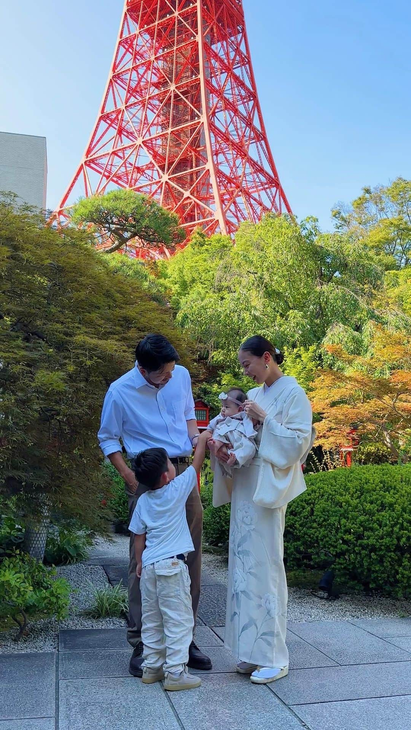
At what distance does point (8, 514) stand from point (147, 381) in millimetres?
1265

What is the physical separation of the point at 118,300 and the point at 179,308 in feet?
32.0

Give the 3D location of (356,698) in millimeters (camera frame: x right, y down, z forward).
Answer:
(634, 1401, 2377)

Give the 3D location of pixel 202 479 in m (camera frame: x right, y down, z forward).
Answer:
(-0.04, 1.71, 8.39)

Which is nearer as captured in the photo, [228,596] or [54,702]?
[54,702]

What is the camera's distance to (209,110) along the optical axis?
29.3 metres

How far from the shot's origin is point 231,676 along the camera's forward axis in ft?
8.64

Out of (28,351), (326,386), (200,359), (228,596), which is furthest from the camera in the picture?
(200,359)

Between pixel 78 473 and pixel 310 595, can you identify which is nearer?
pixel 78 473

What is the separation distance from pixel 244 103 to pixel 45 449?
3176cm

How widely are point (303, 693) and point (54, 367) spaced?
216cm

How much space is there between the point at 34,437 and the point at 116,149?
29329 mm

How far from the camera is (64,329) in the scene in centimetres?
353

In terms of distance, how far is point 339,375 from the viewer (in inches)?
319

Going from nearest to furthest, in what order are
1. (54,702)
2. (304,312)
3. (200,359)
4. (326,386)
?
1. (54,702)
2. (326,386)
3. (304,312)
4. (200,359)

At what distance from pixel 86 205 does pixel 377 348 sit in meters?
10.4

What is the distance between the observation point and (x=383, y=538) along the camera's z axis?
3906 mm

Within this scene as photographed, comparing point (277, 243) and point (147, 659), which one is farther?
point (277, 243)

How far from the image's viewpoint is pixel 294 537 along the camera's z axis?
4.46 meters

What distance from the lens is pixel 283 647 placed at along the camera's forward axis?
2.64 meters

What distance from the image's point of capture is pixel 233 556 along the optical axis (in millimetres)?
2799

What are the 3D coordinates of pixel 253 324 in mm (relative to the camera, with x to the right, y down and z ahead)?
(879, -739, 10391)

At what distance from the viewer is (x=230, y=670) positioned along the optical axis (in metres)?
2.72
